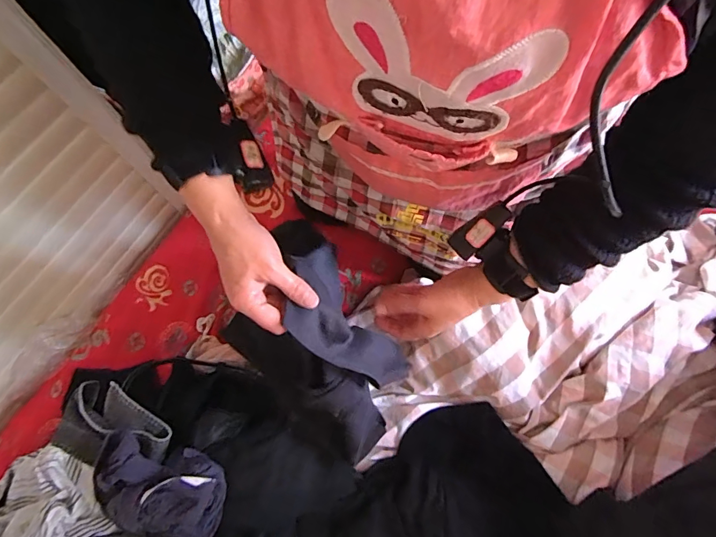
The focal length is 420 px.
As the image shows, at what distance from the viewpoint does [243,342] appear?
0.803 metres

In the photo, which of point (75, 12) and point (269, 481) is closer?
point (75, 12)

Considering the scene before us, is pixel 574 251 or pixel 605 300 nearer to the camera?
pixel 574 251

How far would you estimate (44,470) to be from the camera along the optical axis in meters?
0.629

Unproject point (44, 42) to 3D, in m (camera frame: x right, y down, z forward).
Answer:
(-0.442, -0.320, 0.588)

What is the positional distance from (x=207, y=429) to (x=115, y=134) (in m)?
0.525

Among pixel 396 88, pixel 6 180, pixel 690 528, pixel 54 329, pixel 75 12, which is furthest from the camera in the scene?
pixel 54 329

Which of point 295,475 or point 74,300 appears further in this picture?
point 74,300

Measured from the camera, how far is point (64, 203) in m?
0.720

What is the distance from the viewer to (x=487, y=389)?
680mm

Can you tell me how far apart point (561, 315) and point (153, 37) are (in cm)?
64.8

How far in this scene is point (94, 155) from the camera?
0.724 meters

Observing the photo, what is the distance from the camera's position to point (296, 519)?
23.90 inches

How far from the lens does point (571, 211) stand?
1.253 ft

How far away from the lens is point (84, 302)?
0.849 meters

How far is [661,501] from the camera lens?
0.557 m

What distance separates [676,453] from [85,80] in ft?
3.503

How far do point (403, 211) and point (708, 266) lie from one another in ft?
1.918

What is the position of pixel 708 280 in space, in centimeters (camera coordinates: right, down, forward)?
(60.9, 1.9, 73.2)

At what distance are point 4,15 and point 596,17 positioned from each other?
69.3cm

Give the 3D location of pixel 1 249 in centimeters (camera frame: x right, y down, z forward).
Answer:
(-55.6, -3.1, 66.3)

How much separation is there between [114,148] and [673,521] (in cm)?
100.3

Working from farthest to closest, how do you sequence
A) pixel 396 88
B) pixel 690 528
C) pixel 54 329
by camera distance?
pixel 54 329 → pixel 690 528 → pixel 396 88
